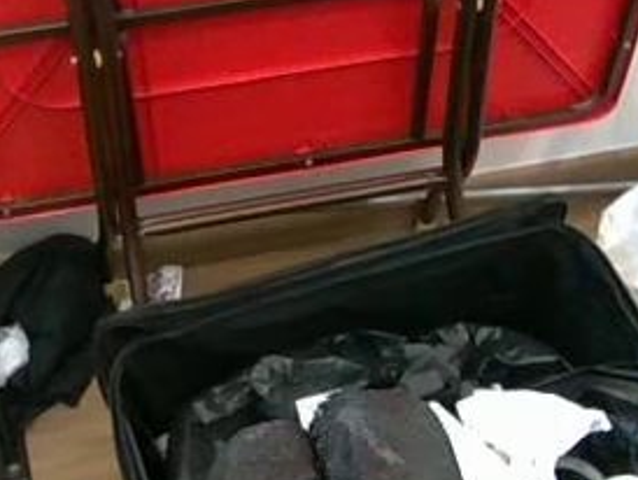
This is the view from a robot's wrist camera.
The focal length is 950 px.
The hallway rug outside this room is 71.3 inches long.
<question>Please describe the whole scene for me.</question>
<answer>An open black bag or suitcase sits in the foreground, holding dark items, crumpled black plastic and some white material. Behind it, a red panel with dark metal legs and framing, which looks like a folded table, stands on its side against a pale wall. Another black item lies on the brown floor to the left.</answer>
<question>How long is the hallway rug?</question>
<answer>The hallway rug is 71.3 inches long.</answer>
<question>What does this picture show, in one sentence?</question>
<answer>It shows an open black bag filled with dark and white items on a brown floor, in front of a red panel with a dark metal frame.</answer>
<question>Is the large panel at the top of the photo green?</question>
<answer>No, it's red.</answer>
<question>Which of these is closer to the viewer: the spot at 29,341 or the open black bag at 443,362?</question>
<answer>The open black bag at 443,362</answer>
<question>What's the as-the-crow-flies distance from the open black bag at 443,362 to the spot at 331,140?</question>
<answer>36.1 cm</answer>
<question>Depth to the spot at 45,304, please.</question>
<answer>112.8 cm</answer>
